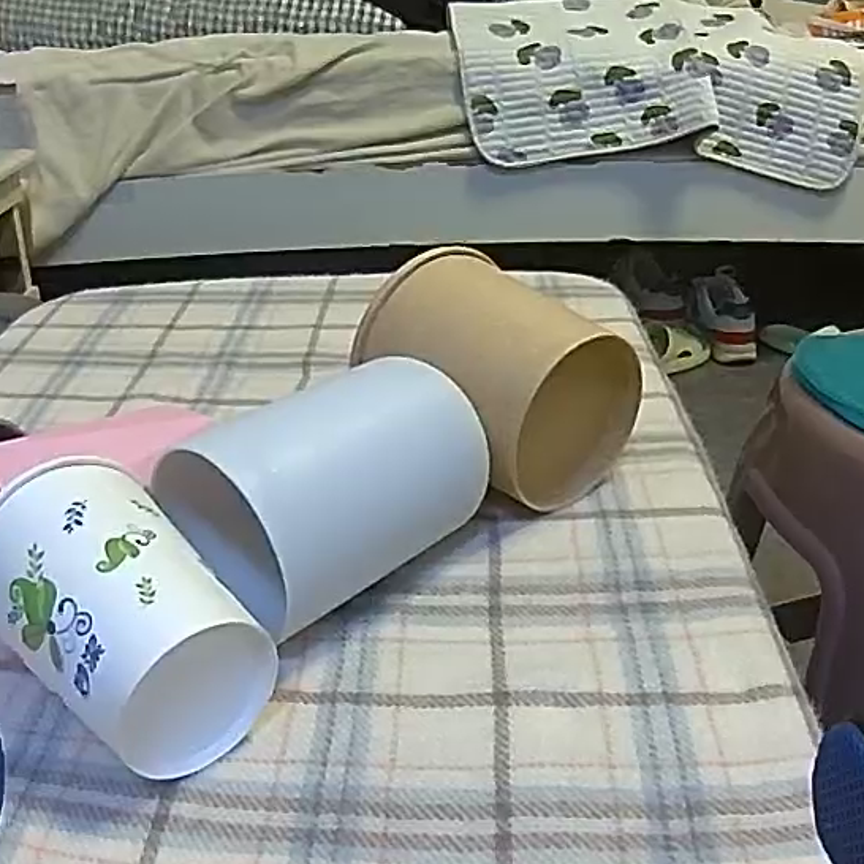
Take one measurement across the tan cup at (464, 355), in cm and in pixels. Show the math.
Actual size ≈ 11.4 cm
Edge pixels: (374, 302), (620, 448)
Size in pixels = √((620 - 374)² + (448 - 302)²) = 286 px
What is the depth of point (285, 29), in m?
1.552
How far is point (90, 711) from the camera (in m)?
0.238
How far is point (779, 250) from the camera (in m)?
1.851
